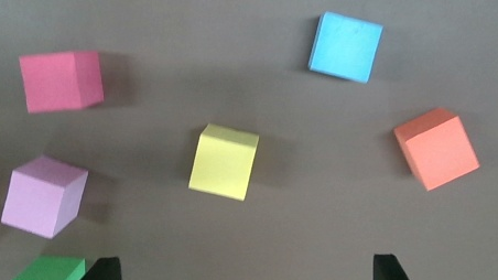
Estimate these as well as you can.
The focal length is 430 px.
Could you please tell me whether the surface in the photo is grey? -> Yes, the surface is grey.
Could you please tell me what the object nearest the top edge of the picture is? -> A blue cube.
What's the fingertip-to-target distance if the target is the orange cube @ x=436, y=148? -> 34.2 cm
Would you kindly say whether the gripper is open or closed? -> The gripper is open.
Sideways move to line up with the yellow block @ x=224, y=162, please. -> 4.2 cm left
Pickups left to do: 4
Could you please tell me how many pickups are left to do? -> There are 4 pickups left to do.
